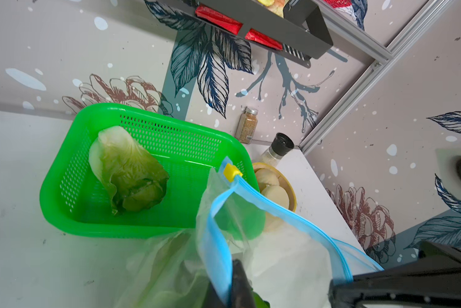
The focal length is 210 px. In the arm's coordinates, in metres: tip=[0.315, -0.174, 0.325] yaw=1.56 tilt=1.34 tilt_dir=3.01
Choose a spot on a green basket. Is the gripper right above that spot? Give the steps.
Green basket: pixel (180, 139)
Where the gripper would land: below the image
Error right in the image ~ -0.003 m
Error up in the image ~ 0.368 m
Image right, in the arm's axes = (cos(yaw), sin(yaw)) = (cos(1.56), sin(1.56)) = (0.011, 1.000)
Image up, in the arm's axes = (-sin(yaw), cos(yaw)) = (-1.000, 0.011)
Move = error right * image right + error up * image up = -0.003 * (0.011, 1.000) + 0.368 * (-1.000, 0.011) = (-0.368, 0.001) m
New position = tip + move = (0.315, -0.174) + (-0.368, 0.001) = (-0.053, -0.173) m
Length of the move = sqrt((-0.368)**2 + 0.001**2) = 0.368 m
Lined up (within 0.02 m)? 0.368 >= 0.02, so no
